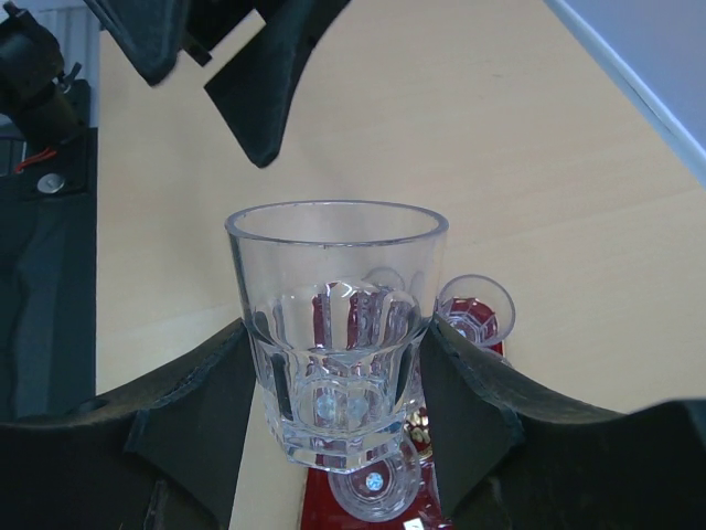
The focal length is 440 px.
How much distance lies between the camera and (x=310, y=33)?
0.235 m

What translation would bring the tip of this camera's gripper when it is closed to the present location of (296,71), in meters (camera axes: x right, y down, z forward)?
(-0.025, -0.121, 0.076)

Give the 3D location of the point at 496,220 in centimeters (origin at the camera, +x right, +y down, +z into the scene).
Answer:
(15.9, -5.4, 49.0)

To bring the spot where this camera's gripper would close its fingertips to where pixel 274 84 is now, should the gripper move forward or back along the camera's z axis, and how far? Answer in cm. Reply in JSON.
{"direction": "forward", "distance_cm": 7.1}

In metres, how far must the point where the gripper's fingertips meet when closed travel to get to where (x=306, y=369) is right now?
0.037

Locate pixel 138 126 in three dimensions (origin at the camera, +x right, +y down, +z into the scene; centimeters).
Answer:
(-27.7, -18.1, 55.3)

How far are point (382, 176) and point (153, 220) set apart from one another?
0.264 meters

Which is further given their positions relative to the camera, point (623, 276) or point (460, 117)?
point (460, 117)

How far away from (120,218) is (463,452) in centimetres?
49.5

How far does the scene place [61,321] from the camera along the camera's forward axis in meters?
0.417

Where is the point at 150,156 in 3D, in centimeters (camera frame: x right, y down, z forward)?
(-25.0, -13.6, 52.8)

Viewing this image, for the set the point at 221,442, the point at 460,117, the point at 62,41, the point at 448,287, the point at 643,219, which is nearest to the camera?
the point at 221,442

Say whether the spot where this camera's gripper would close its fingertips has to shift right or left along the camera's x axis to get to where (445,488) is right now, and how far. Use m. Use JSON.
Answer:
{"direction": "right", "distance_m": 0.027}

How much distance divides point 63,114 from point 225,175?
0.648 feet

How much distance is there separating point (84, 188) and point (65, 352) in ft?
0.657

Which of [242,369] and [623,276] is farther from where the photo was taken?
[623,276]

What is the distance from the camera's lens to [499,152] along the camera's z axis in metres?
0.541

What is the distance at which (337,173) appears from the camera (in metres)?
0.521

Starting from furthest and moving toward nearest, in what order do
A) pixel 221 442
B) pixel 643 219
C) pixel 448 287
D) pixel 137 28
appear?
pixel 643 219 > pixel 448 287 > pixel 137 28 > pixel 221 442

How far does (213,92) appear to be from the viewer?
0.235 metres

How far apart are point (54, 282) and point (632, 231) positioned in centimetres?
62.2

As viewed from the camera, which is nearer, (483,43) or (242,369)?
(242,369)

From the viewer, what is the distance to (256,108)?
0.724 feet

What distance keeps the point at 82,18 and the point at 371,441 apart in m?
0.813

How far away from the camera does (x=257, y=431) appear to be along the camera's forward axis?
374 mm

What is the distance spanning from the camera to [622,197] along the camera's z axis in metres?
0.509

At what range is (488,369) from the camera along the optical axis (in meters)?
0.093
